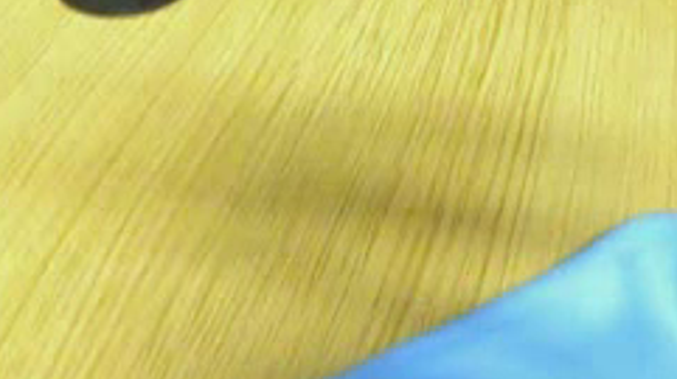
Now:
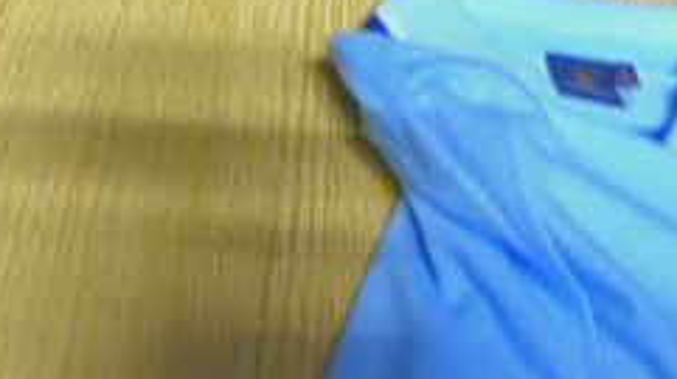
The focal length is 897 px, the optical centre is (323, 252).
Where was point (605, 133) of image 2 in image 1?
out of view
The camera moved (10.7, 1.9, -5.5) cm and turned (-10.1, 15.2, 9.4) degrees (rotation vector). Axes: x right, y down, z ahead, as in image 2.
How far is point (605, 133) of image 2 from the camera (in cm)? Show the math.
Same point in image 1: out of view, so can't triangulate
Estimated depth ≈ 31.4 cm
